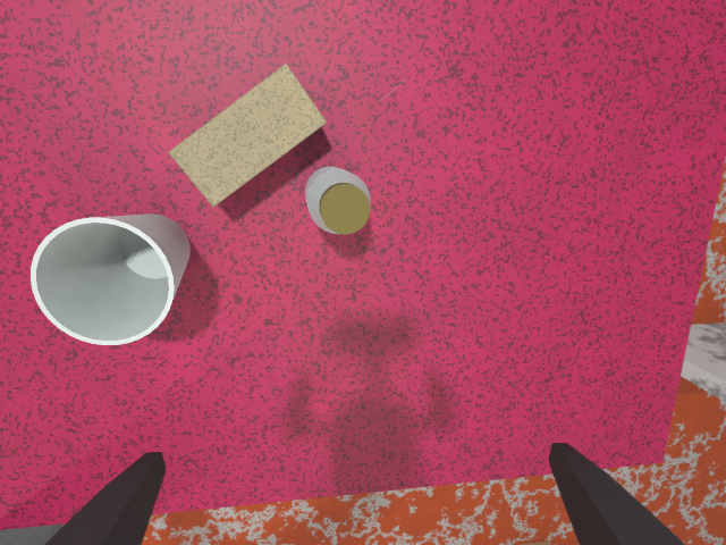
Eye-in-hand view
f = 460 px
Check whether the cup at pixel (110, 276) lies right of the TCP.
Nope.
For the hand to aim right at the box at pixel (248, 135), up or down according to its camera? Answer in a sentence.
For pointing at the box at pixel (248, 135), the required shift in the wrist image is up.
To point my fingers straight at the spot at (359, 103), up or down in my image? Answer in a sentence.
For the jaws to point directly at the spot at (359, 103), the camera frame direction is up.
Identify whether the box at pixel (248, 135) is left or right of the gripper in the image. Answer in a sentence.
Relative to the gripper, the box at pixel (248, 135) is on the left.
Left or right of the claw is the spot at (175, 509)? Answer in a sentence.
The side of the gripper that the spot at (175, 509) is on is the left.
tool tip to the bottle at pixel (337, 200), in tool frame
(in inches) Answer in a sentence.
In the tool frame, the bottle at pixel (337, 200) is offset from the fingertips by 0.4 in to the left, 0.1 in up and 7.3 in forward.
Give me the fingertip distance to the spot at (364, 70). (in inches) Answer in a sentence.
The Euclidean distance from the gripper fingertips to the spot at (364, 70) is 12.9 in.
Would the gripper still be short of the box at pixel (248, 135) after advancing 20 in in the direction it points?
Nope.
